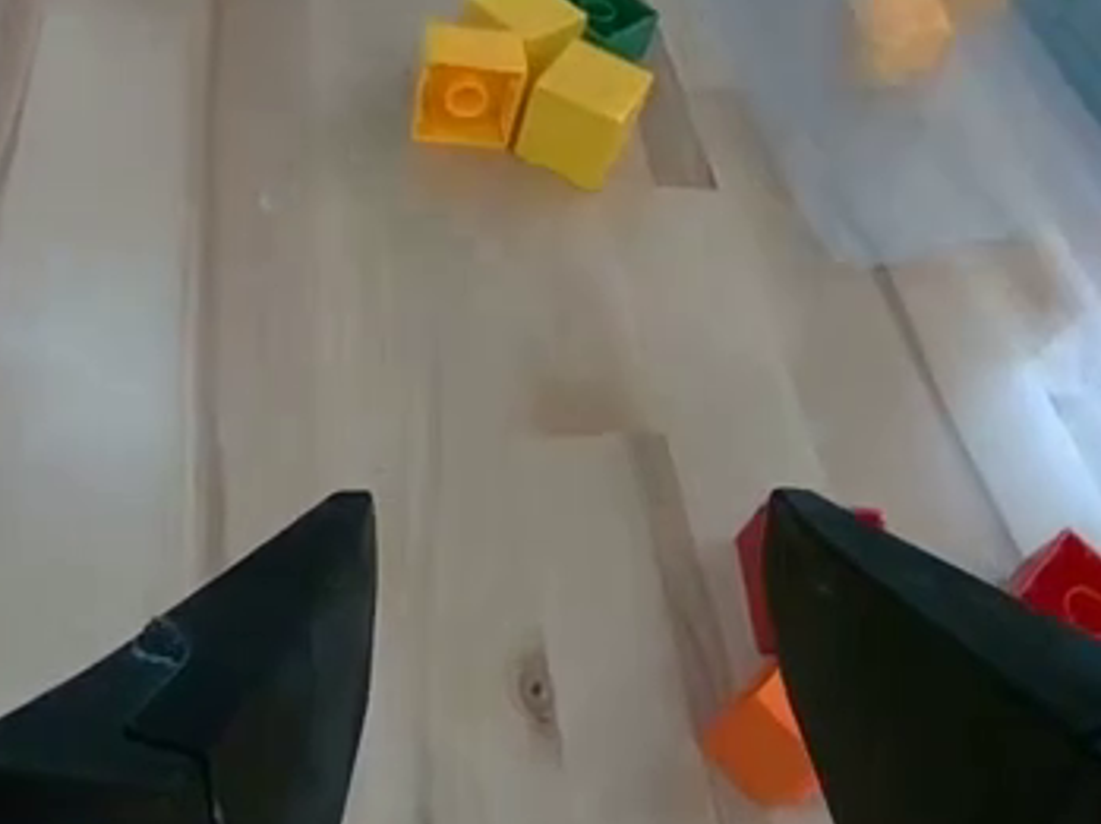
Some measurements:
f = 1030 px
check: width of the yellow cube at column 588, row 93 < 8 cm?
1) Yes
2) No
1
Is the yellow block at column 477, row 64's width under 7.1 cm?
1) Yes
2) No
1
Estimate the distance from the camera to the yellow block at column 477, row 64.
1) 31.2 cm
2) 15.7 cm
1
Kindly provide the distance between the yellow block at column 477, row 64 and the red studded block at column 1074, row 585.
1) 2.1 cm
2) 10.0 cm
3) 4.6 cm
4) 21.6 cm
4
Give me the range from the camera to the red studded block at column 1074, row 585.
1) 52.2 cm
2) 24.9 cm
2
